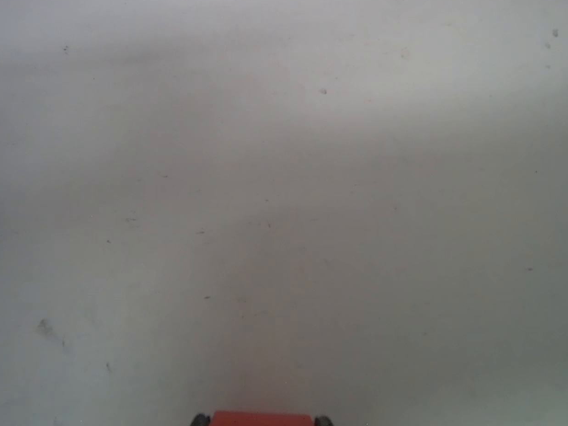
- farther from lens, the surface at (176, 276) or the surface at (193, 103): The surface at (193, 103)
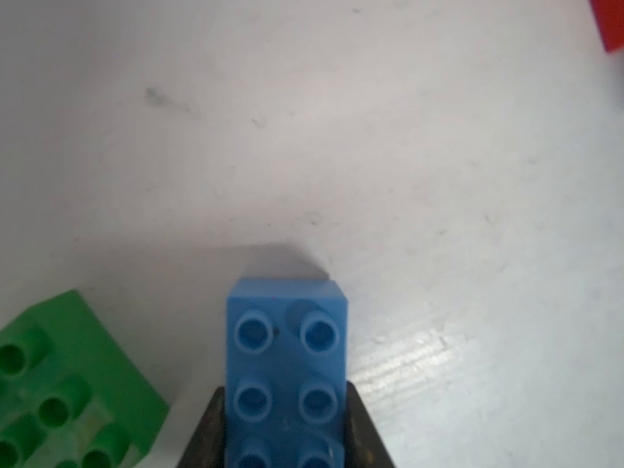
- farther from lens, the surface at (449, 109) or the surface at (108, 404): The surface at (449, 109)
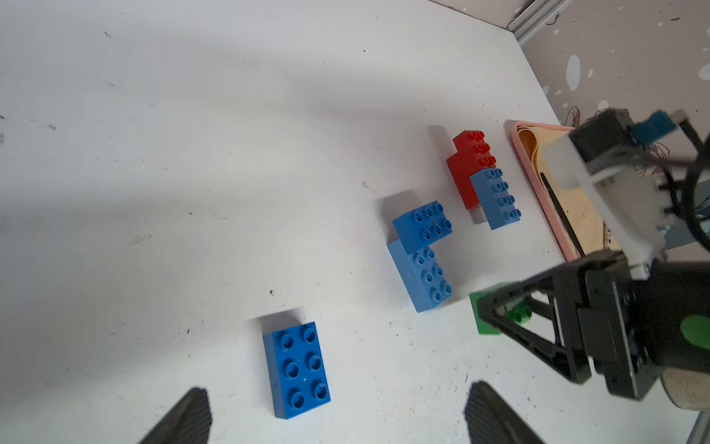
- farther from lens, the light blue brick near (425, 278) or the red bricks near (469, 160): The red bricks
